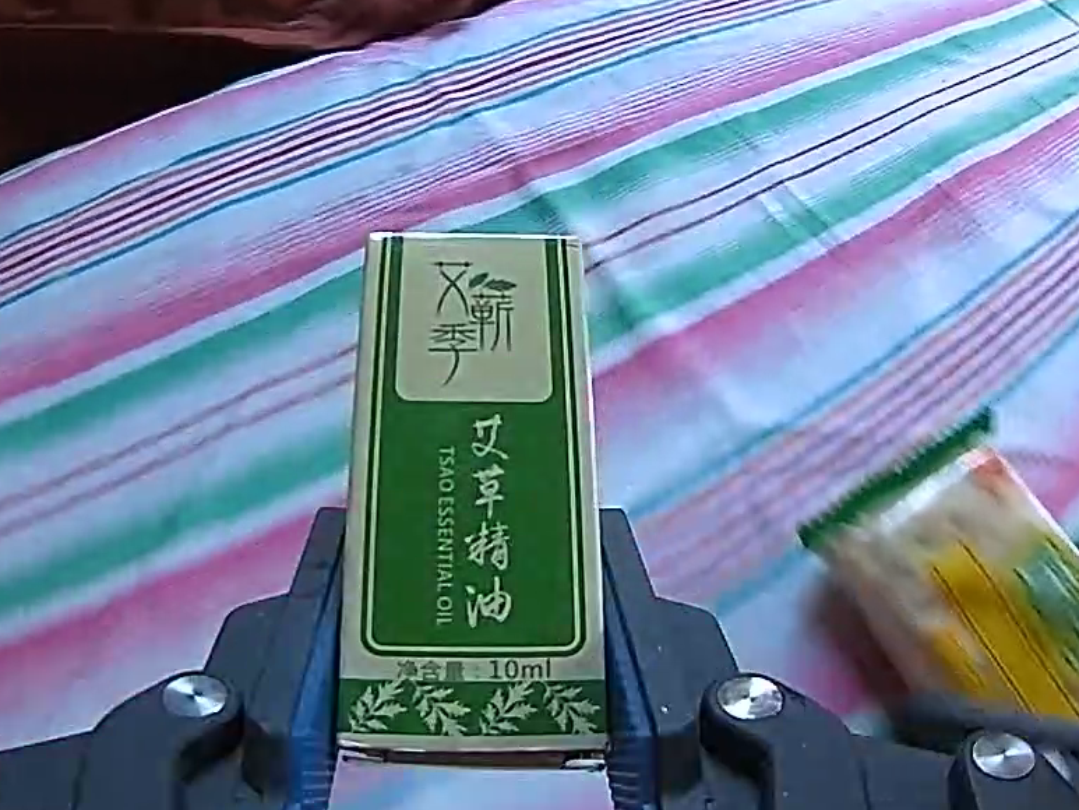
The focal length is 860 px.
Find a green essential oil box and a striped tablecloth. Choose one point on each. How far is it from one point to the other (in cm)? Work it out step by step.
Green essential oil box: pixel (472, 489), depth ~ 10.0 cm
Striped tablecloth: pixel (751, 168), depth ~ 27.8 cm
Difference in the image plane ~ 11.8 cm
Depth difference = 27.8 - 10.0 = 17.8 cm
Distance = sqrt(difference in the image plane**2 + depth difference**2) = sqrt(11.8**2 + 17.8**2) = 21.4 cm
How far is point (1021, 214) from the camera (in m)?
0.264
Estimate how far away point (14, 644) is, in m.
0.176
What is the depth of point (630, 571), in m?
0.099
